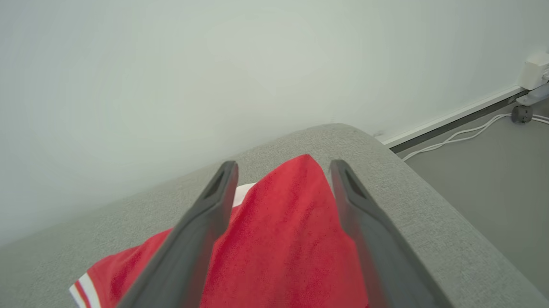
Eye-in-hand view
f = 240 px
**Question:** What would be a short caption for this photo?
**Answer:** Gripper over red fabric on a grey surface

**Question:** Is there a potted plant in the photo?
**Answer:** No, there isn't one.

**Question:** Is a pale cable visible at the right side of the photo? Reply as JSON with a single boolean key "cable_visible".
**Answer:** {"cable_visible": true}

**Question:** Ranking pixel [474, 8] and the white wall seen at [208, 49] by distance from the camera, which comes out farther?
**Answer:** That would be pixel [474, 8].

